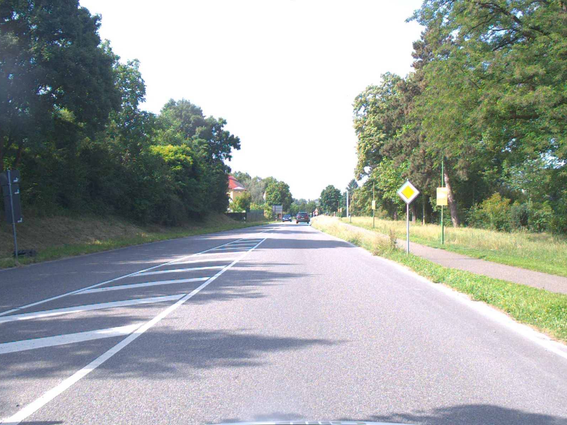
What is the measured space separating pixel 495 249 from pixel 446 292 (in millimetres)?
14100

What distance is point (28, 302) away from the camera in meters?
10.1

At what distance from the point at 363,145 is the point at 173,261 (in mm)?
53127

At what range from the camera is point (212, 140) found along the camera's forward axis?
2566 inches

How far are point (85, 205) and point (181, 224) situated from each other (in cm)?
1456

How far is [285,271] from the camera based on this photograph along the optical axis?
15.4 meters

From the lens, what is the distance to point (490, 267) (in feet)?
55.7

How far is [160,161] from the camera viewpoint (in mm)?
42051

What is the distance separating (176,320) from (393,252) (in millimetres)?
13606

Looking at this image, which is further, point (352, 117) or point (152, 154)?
point (352, 117)

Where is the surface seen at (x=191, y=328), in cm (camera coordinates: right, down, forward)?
(-124, 148, 768)

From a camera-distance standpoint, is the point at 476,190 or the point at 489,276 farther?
the point at 476,190

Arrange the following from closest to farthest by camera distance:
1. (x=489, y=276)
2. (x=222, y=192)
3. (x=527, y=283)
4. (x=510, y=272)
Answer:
1. (x=527, y=283)
2. (x=489, y=276)
3. (x=510, y=272)
4. (x=222, y=192)

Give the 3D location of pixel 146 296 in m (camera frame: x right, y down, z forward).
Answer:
(-2.53, 1.48, 10.59)

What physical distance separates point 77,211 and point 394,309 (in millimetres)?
28322

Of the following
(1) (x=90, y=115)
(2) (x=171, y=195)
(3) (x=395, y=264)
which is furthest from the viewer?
(2) (x=171, y=195)

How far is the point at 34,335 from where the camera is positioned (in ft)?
23.5

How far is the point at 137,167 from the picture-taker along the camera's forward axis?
4132 centimetres

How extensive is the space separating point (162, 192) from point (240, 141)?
27.8 m

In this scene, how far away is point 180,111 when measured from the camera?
65551 millimetres

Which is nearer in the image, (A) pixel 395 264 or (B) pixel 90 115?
(A) pixel 395 264

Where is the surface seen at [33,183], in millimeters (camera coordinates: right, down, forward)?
(-13098, -1419, 30154)

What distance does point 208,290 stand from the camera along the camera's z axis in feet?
37.7
